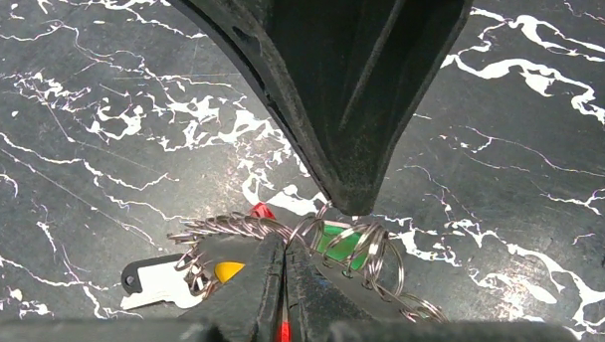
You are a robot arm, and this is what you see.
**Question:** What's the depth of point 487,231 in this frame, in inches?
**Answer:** Maybe 9.7 in.

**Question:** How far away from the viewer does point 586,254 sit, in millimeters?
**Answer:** 234 mm or so.

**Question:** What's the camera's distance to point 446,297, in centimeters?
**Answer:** 23.1 cm from the camera.

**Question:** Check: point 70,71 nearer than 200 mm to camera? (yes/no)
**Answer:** no

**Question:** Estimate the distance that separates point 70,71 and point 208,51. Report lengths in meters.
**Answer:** About 0.114 m, straight-line.

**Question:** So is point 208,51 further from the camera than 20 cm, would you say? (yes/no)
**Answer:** yes

